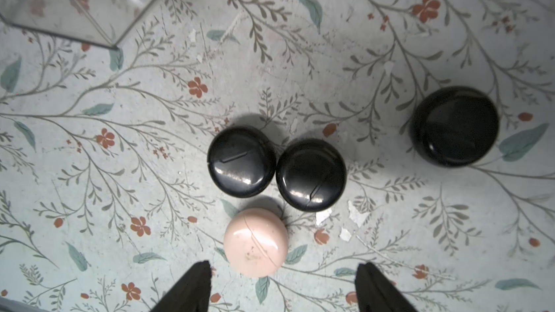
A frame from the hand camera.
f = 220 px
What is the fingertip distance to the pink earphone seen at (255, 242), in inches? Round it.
Roughly 3 in.
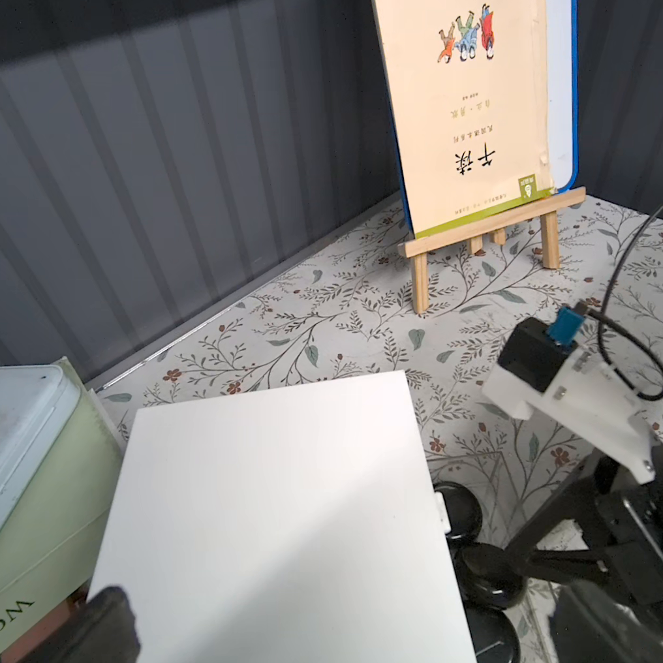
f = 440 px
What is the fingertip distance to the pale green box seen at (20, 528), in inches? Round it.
Roughly 11 in.
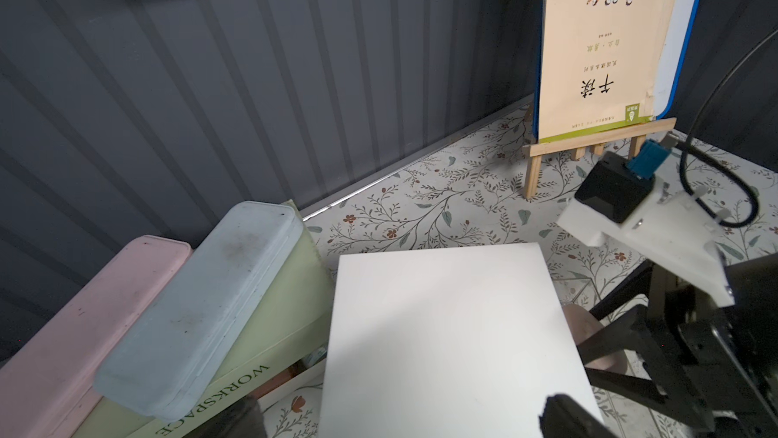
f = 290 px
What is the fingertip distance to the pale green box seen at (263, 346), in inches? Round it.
Roughly 8 in.
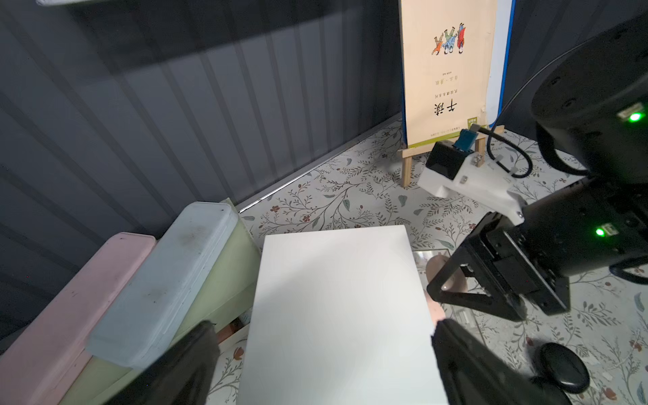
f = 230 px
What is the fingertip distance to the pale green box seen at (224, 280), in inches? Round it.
Roughly 10 in.
